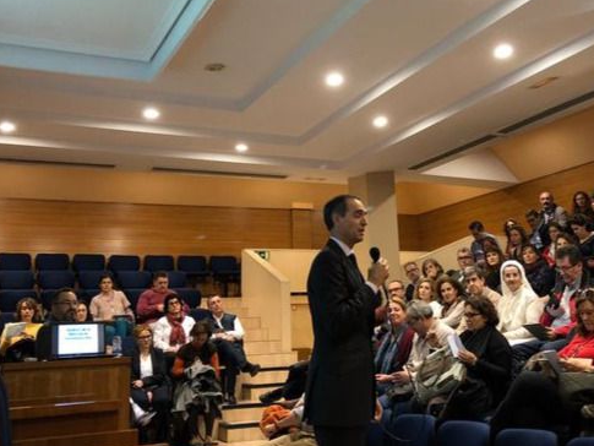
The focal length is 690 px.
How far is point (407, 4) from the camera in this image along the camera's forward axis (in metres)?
4.65

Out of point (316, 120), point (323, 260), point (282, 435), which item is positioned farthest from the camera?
point (316, 120)

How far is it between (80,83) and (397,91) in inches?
108

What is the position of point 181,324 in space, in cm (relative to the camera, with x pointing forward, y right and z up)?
(620, -101, -89)

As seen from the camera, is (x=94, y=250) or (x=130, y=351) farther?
(x=94, y=250)

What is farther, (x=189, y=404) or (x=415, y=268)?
(x=415, y=268)

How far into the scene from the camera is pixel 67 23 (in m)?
5.35

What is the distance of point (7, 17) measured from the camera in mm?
5234

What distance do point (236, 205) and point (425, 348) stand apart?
23.8 ft

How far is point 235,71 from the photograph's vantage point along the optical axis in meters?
5.99

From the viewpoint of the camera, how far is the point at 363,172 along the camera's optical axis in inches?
347

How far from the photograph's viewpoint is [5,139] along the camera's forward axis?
281 inches

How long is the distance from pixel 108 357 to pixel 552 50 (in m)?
3.98

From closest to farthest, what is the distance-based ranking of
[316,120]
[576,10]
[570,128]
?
[576,10], [316,120], [570,128]

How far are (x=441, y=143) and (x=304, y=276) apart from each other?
273 cm

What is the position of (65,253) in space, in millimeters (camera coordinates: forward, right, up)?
(9936, -3210, -419)

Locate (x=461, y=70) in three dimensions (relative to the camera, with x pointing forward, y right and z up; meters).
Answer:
(5.68, 1.37, 1.27)

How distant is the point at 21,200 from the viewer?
32.6 feet

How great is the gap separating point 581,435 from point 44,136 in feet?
19.7

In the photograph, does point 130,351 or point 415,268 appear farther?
point 415,268

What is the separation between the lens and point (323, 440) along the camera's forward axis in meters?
2.10

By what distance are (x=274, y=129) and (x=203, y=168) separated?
1325 millimetres

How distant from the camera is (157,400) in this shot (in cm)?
526
